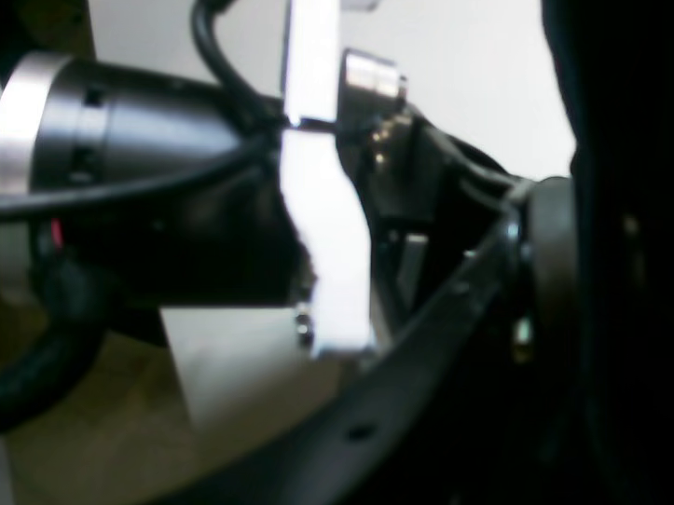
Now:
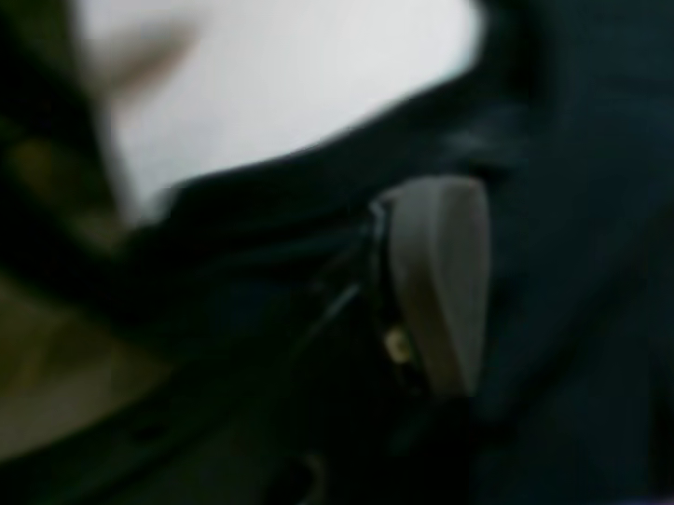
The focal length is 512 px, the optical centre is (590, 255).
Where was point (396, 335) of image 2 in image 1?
on the gripper
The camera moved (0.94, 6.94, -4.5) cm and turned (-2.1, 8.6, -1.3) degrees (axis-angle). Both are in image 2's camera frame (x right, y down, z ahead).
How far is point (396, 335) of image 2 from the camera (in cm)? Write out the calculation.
Same point in image 1: it moves with the camera, so can't triangulate
Depth ≈ 8.4 cm
